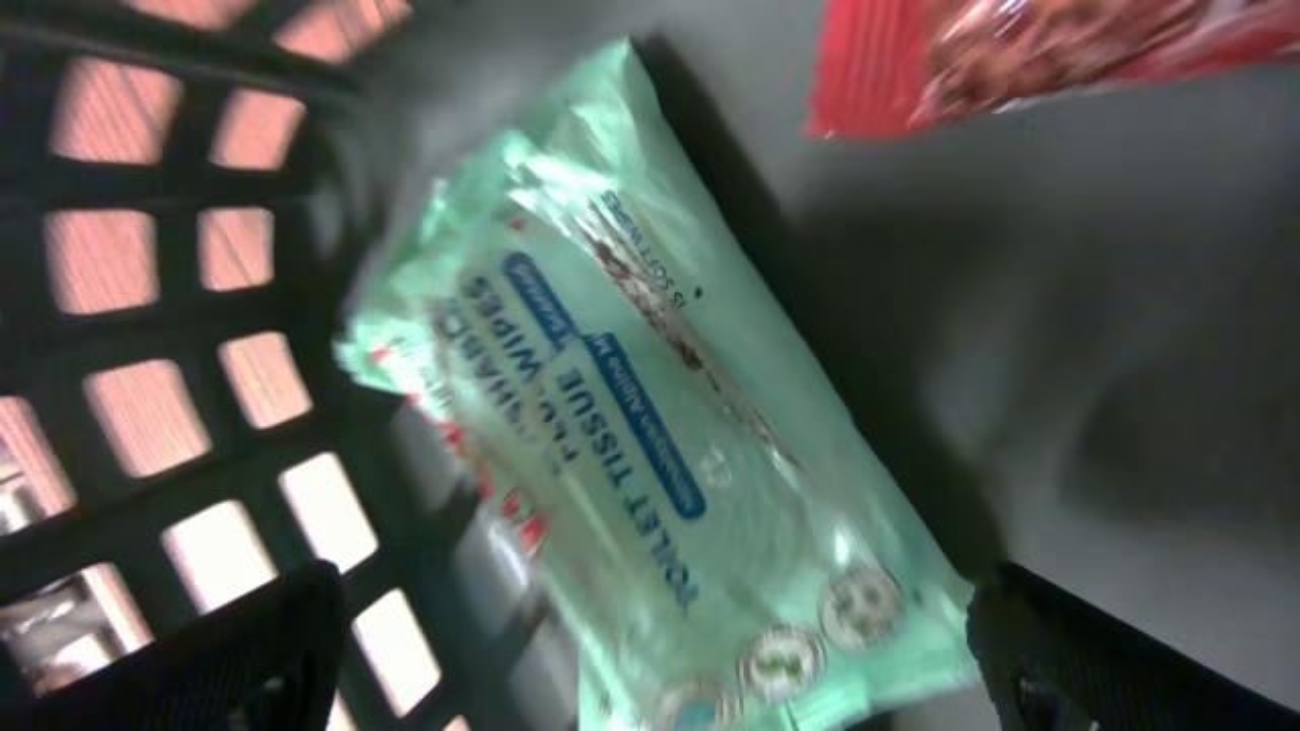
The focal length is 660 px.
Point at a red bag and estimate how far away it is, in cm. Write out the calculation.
Position in the image: (931, 61)
Edge pixels: (819, 68), (1229, 68)
Span in the image = 1229 - 819 = 410 px
True span ≈ 5.1 cm
Distance = focal length * true span / span in the image = 660 * 5.1 / 410 = 8.2 cm
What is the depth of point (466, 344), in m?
0.105
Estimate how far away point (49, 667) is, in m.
0.102
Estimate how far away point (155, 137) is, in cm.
10.7
